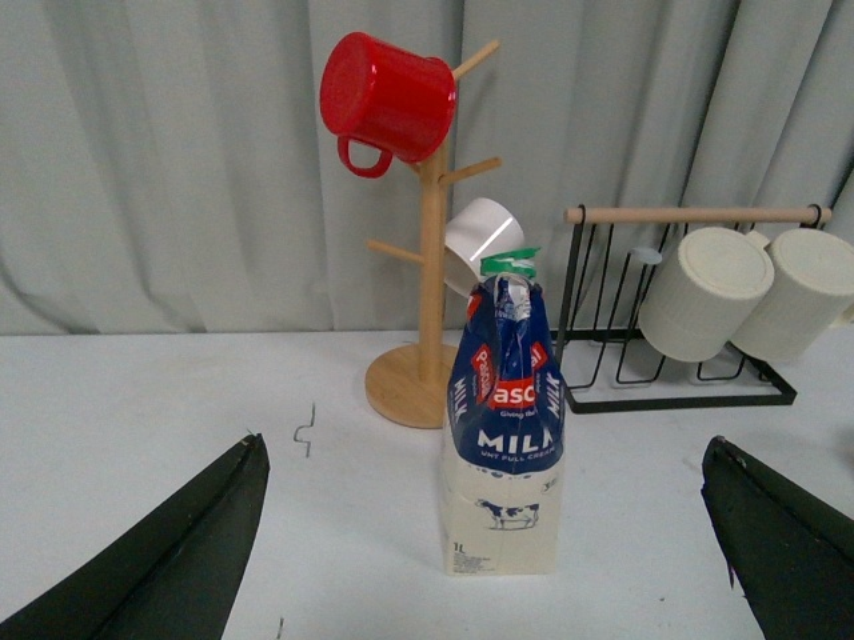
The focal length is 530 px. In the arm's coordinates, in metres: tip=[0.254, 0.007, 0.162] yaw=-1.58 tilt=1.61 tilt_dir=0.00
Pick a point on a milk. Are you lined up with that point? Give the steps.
Milk: at (506, 428)
Spot straight below the gripper: below the image
Offset right in the image ≈ 0.035 m
Offset up in the image ≈ 0.133 m
Image right, in the arm's axes = (cos(yaw), sin(yaw)) = (cos(-1.58), sin(-1.58)) = (-0.009, -1.000)
Image up, in the arm's axes = (-sin(yaw), cos(yaw)) = (1.000, -0.009)
Move = offset right · image right + offset up · image up = 0.035 · (-0.009, -1.000) + 0.133 · (1.000, -0.009) = (0.133, -0.036) m
Target = tip + move = (0.254, 0.007) + (0.133, -0.036) = (0.387, -0.029) m
Distance to move = √(0.133² + (-0.036)²) = 0.138 m
Lined up (within 0.02 m)? 0.138 ≥ 0.02, so no
